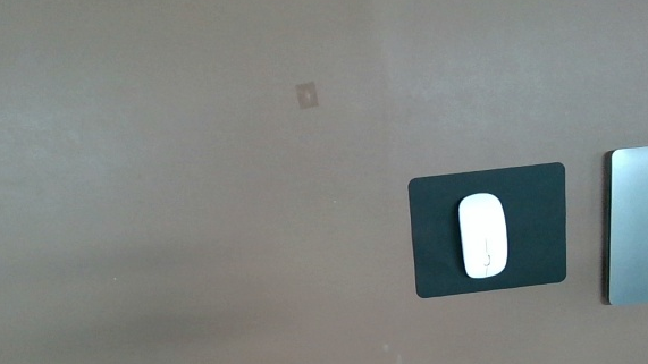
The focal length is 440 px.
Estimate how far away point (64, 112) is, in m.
0.539
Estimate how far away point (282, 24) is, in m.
0.524
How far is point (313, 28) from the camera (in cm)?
52.6
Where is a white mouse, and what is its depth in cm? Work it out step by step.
Pixel: (482, 222)
Edge pixels: (479, 193), (488, 277)
Span in pixels = √((488 - 479)² + (277 - 193)²) = 84 px
Physical span ≈ 11.2 cm
Depth = focal length × physical span / span in pixels = 440 × 11.2 / 84 = 58.7 cm
